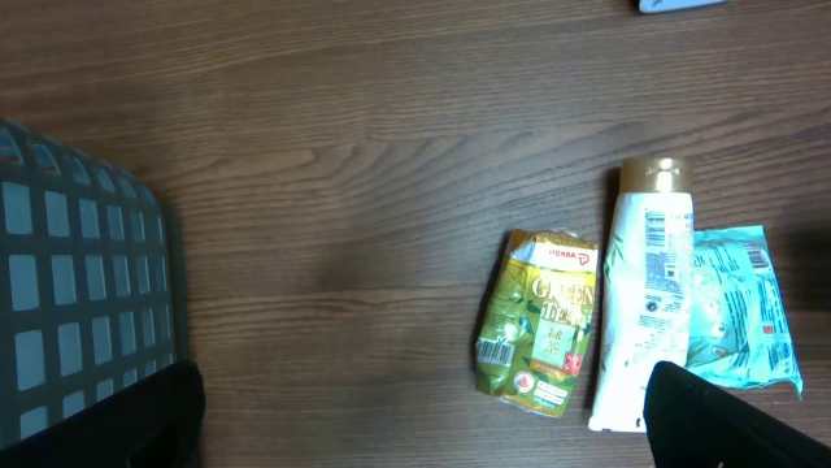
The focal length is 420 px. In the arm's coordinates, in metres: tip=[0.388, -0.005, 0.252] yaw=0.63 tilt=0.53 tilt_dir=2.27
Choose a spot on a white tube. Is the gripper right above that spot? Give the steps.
White tube: at (647, 267)
Going straight down, the gripper lands at: (428, 299)
Offset right in the picture ≈ 0.162 m
Offset up in the picture ≈ 0.028 m
Picture right, in the arm's axes = (cos(yaw), sin(yaw)) = (cos(0.63), sin(0.63)) = (0.808, 0.589)
Picture up, in the arm's axes = (-sin(yaw), cos(yaw)) = (-0.589, 0.808)
Move = offset right * picture right + offset up * picture up = 0.162 * (0.808, 0.589) + 0.028 * (-0.589, 0.808) = (0.114, 0.118) m
Target = tip + move = (0.388, -0.005) + (0.114, 0.118) = (0.502, 0.113) m
Distance to move = sqrt(0.114^2 + 0.118^2) = 0.164 m
Lined up (within 0.02 m)? 0.164 >= 0.02, so no
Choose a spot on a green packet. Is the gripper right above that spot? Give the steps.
Green packet: at (533, 342)
Going straight down, the gripper lands at: (428, 299)
Offset right in the picture ≈ 0.078 m
Offset up in the picture ≈ -0.029 m
Picture right, in the arm's axes = (cos(yaw), sin(yaw)) = (cos(0.63), sin(0.63)) = (0.808, 0.589)
Picture up, in the arm's axes = (-sin(yaw), cos(yaw)) = (-0.589, 0.808)
Move = offset right * picture right + offset up * picture up = 0.078 * (0.808, 0.589) + (-0.029) * (-0.589, 0.808) = (0.080, 0.023) m
Target = tip + move = (0.388, -0.005) + (0.080, 0.023) = (0.468, 0.018) m
Distance to move = sqrt(0.080^2 + 0.023^2) = 0.083 m
Lined up (within 0.02 m)? 0.083 >= 0.02, so no
